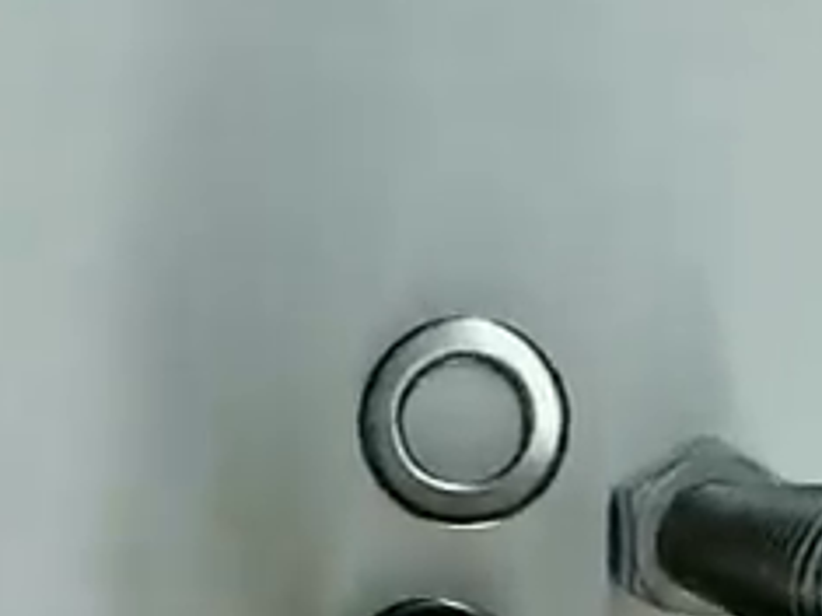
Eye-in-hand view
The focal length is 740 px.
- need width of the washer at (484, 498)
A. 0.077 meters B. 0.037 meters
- B. 0.037 meters
